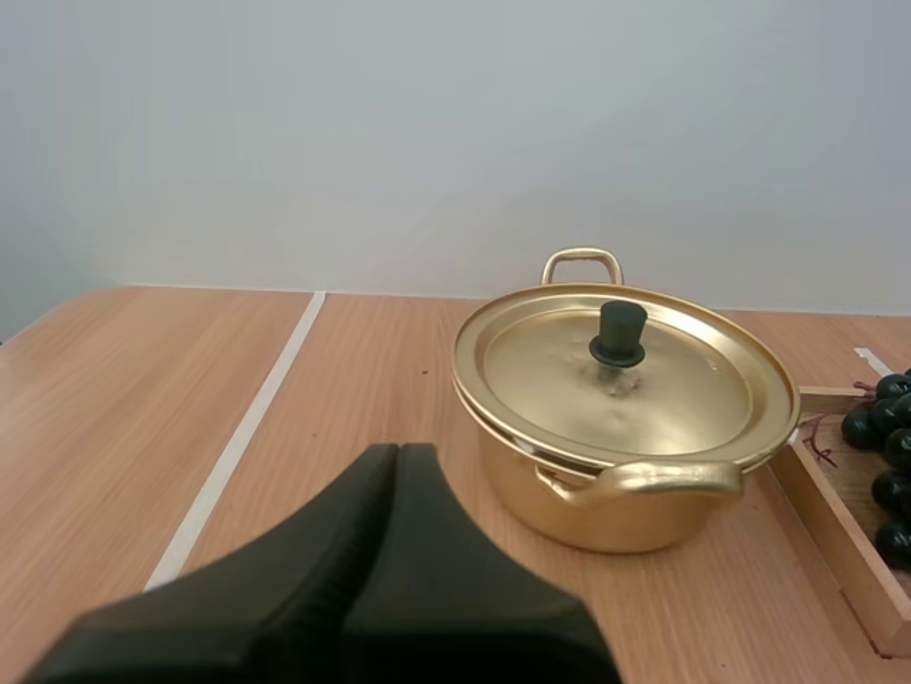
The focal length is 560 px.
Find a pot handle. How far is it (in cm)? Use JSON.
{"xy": [713, 480], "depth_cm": 19.3}
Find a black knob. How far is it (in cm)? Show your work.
Position in the image: (615, 348)
Opposite edges: (615, 366), (620, 301)
Apparent size = sqrt((620 - 615)^2 + (366 - 301)^2) = 65 px
Real size ≈ 3.3 cm
Distance from the camera = focal length * real size / apparent size = 560 * 3.3 / 65 = 28.4 cm
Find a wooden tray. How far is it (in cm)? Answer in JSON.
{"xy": [830, 498], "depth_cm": 27.4}
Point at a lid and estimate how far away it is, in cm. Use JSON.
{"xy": [599, 374], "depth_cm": 27.2}
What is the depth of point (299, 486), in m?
0.30
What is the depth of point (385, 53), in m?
0.40
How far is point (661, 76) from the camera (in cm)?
40.0
